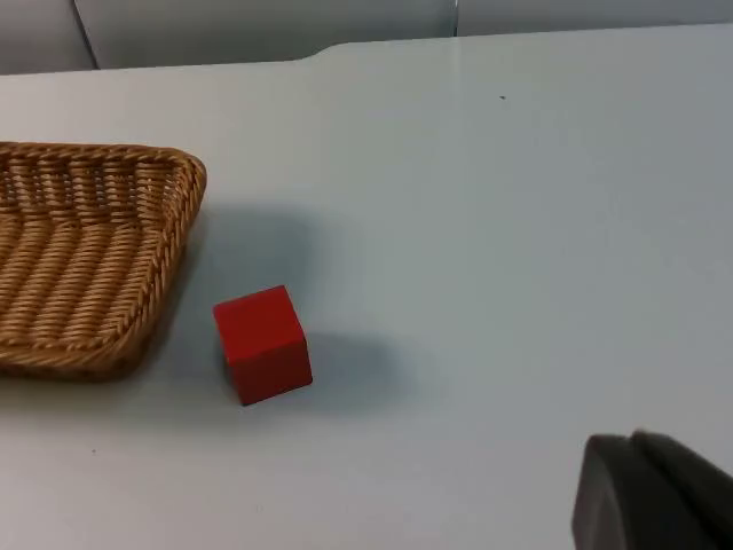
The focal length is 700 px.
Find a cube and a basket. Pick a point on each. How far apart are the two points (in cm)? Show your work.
Cube: at (263, 338), depth ≈ 43.4 cm
Basket: at (97, 217), depth ≈ 56.4 cm
Difference across the image ≈ 17.6 cm
Depth difference = 56.4 - 43.4 = 13.0 cm
Total distance = sqrt(difference across the image^2 + depth difference^2) = sqrt(17.6^2 + 13.0^2) = 21.9 cm
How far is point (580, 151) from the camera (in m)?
0.625
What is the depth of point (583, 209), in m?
0.574
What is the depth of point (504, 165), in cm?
61.7
